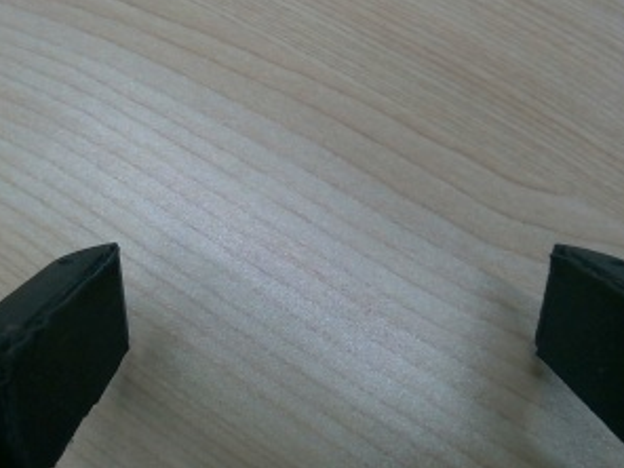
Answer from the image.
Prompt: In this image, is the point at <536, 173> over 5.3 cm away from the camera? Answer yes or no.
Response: Yes

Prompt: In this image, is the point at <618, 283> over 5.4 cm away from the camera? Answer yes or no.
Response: Yes

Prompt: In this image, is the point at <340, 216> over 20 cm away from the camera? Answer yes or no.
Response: No

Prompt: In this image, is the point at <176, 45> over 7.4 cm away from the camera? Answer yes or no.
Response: Yes

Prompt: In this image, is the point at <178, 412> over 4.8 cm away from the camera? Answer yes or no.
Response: Yes

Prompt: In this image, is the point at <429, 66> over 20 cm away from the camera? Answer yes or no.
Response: No

